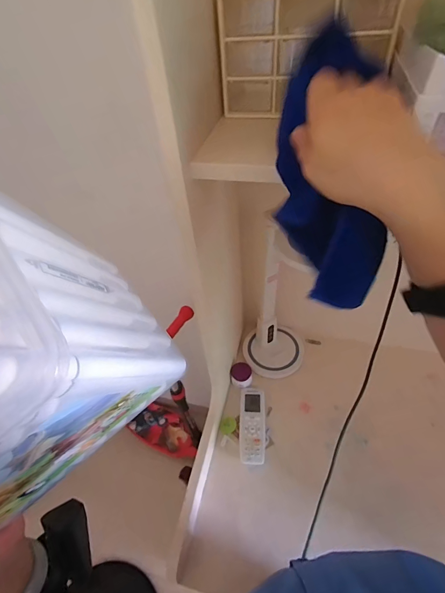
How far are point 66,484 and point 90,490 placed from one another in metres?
0.094

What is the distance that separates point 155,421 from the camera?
1372 mm

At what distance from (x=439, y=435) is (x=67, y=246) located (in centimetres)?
74.7

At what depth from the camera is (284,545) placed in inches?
21.09

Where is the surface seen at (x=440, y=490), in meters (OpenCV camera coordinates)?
(0.414, 0.369, 0.616)

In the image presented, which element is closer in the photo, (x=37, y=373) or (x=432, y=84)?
(x=37, y=373)

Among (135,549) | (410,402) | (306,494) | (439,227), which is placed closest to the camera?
(439,227)

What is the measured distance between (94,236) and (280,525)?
2.255ft

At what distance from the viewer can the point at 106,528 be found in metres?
1.085

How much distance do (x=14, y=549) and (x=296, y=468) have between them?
0.498 m

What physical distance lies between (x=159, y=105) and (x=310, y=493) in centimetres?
63.6

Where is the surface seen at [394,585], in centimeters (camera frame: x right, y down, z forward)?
(12.7, 21.3, 23.8)

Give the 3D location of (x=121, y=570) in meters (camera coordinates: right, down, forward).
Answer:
(-0.377, 1.027, 1.214)

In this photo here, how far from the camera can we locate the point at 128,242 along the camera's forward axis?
0.779 meters

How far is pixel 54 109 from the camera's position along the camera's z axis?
0.668 m

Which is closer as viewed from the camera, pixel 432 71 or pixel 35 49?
pixel 432 71

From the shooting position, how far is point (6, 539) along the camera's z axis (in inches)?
8.85

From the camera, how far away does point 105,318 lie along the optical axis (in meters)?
0.170

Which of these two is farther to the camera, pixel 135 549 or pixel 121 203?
pixel 135 549

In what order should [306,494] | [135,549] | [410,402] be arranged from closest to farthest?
[306,494], [410,402], [135,549]

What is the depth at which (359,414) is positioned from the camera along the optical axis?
705mm

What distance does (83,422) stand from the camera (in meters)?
0.155

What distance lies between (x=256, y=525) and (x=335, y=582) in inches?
13.91
